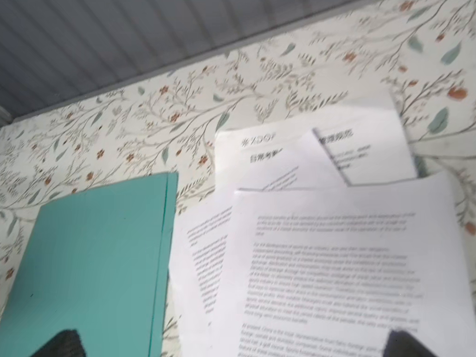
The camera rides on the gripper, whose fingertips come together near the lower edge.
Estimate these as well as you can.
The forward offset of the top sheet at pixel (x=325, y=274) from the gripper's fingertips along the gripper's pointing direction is 14.6 centimetres.
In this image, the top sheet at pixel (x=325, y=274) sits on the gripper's right.
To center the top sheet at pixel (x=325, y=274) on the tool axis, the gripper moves 8.4 centimetres right and 11.5 centimetres down.
